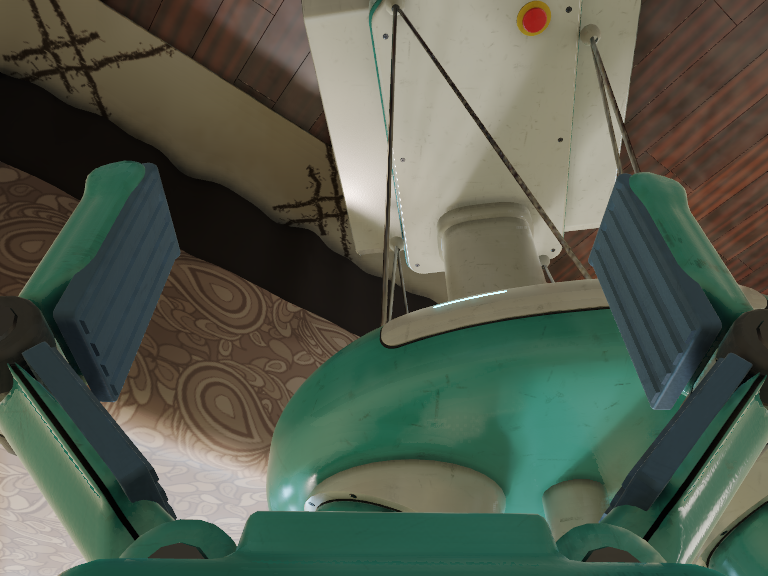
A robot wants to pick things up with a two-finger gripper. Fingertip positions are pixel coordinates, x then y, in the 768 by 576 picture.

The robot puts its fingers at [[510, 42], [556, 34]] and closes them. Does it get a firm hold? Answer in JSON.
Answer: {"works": false, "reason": "misses"}

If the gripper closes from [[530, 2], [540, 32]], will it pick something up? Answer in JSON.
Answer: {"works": true}

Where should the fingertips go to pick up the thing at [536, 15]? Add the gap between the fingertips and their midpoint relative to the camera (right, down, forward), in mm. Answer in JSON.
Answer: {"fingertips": [[515, 30], [552, 6]], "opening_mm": 56, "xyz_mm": [210, -377, 842]}

